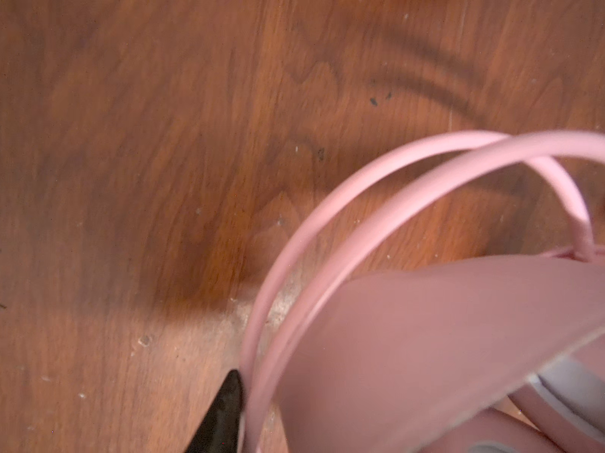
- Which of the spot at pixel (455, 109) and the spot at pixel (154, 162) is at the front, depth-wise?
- the spot at pixel (154, 162)
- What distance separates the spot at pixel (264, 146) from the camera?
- about 0.115 metres
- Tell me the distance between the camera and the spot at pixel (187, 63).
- about 0.100 metres
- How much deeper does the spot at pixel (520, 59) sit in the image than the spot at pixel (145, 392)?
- about 0.031 metres
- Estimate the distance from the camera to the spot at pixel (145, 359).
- about 0.115 metres
